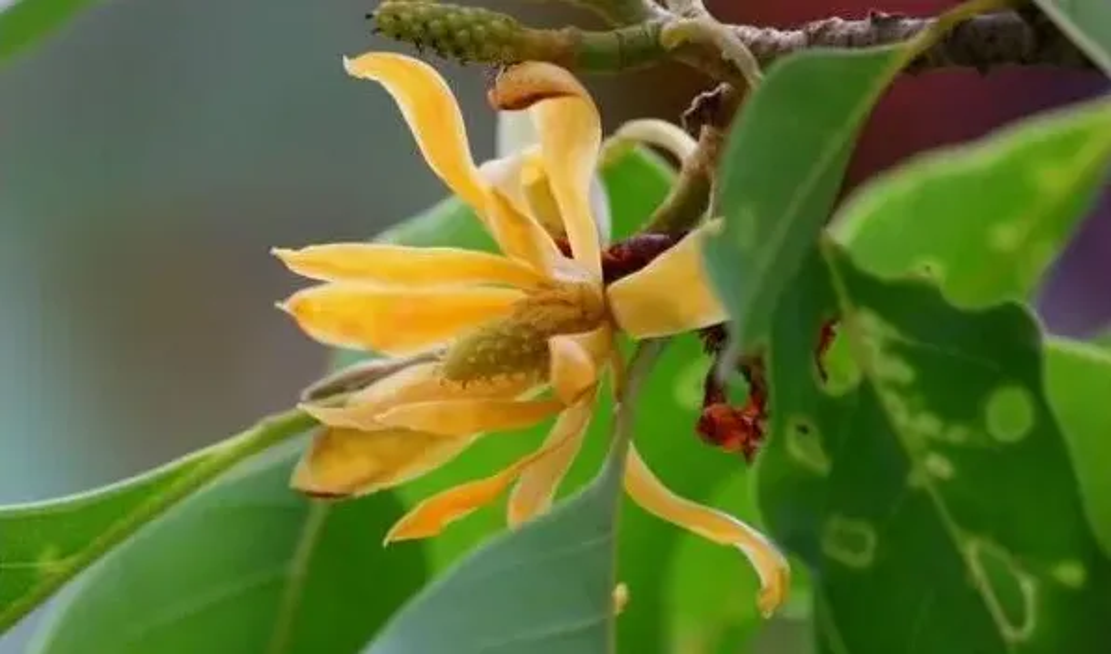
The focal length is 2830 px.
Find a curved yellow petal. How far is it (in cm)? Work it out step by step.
Location: (405, 265)
Edge pixels: (273, 252), (543, 278)
Span in pixels = sqrt((543 - 273)^2 + (278 - 252)^2) = 271 px
True span: about 3.7 cm
Depth = focal length * true span / span in pixels = 2830 * 3.7 / 271 = 38.6 cm
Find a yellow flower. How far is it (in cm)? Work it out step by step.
Location: (494, 321)
Edge pixels: (433, 69), (534, 511)
Span in pixels = sqrt((534 - 433)^2 + (511 - 69)^2) = 453 px
True span: about 6.2 cm
Depth = focal length * true span / span in pixels = 2830 * 6.2 / 453 = 38.7 cm
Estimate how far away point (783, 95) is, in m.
0.324
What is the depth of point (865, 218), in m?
0.447
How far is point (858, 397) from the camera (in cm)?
36.7
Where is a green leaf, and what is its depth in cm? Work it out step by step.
Location: (789, 174)
Edge pixels: (733, 345), (841, 51)
Span in pixels = sqrt((841 - 733)^2 + (345 - 51)^2) = 313 px
True span: about 3.6 cm
Depth = focal length * true span / span in pixels = 2830 * 3.6 / 313 = 32.5 cm
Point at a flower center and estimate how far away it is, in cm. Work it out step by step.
Location: (524, 334)
Edge pixels: (446, 377), (599, 295)
Span in pixels = sqrt((599 - 446)^2 + (377 - 295)^2) = 174 px
True span: about 2.4 cm
Depth = focal length * true span / span in pixels = 2830 * 2.4 / 174 = 39.0 cm
